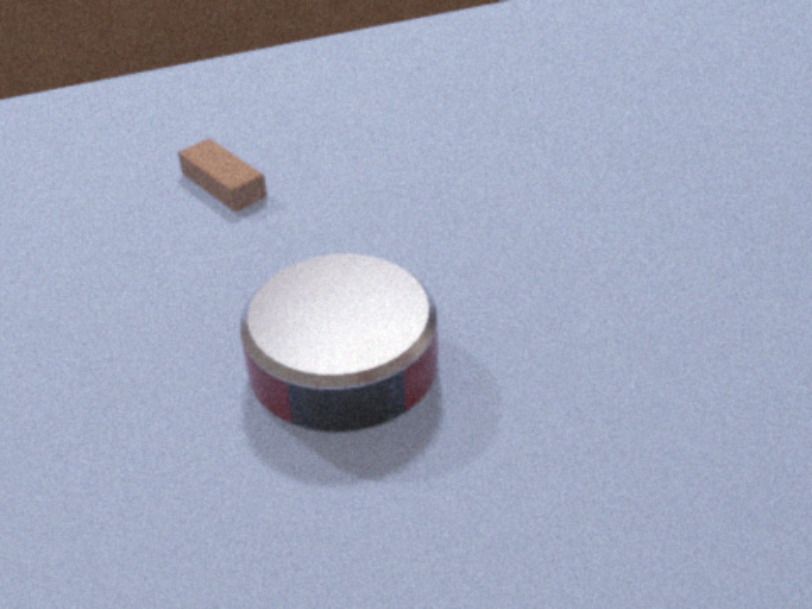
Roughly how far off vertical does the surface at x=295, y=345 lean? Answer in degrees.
90 degrees
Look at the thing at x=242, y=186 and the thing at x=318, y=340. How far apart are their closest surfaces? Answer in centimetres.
9.4 cm
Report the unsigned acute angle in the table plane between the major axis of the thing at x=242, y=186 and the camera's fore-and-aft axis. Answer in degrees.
41 degrees
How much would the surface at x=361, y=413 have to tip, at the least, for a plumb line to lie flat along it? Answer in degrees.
0 degrees
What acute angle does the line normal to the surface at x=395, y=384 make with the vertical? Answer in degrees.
90 degrees
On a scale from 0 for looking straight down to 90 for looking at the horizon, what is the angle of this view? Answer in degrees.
49 degrees
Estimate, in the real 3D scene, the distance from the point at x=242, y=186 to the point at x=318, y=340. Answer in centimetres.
15.6 cm
